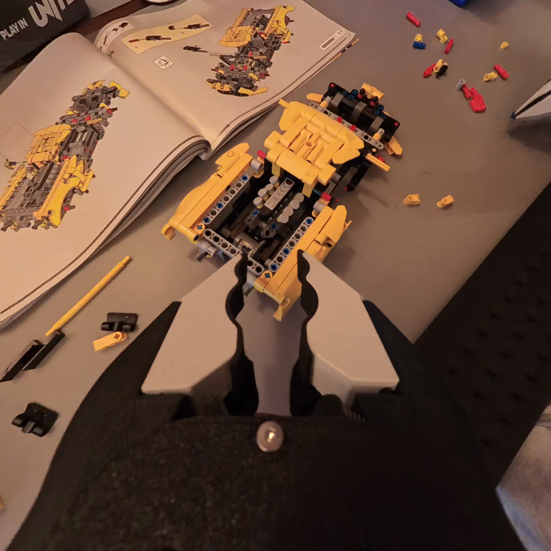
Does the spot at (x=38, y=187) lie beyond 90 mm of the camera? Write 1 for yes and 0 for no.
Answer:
1
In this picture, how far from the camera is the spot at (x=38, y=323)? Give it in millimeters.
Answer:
194 mm.
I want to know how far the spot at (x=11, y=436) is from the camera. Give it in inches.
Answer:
6.8 in.
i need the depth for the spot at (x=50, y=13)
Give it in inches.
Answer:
10.0 in.
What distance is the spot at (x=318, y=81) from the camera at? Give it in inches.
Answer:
11.1 in.
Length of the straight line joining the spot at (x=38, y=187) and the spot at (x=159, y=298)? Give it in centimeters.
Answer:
15.9 cm.
